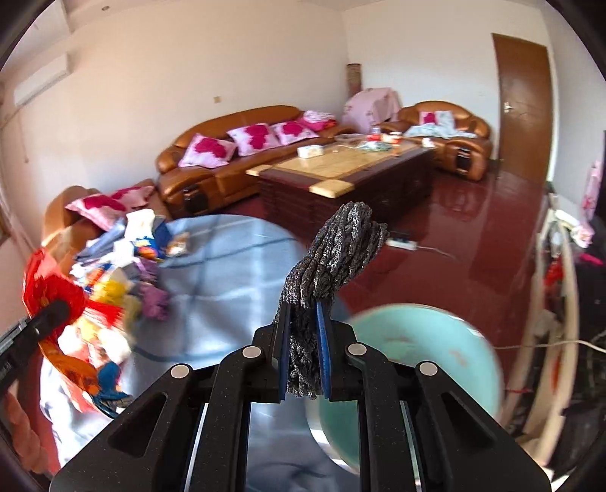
* **point 241,298 depth from viewpoint (meters):** 0.31
* **real distance point 449,136 to point 241,298 (meters):** 2.78
* **point 418,137 distance from point 236,162 (meters):** 1.97
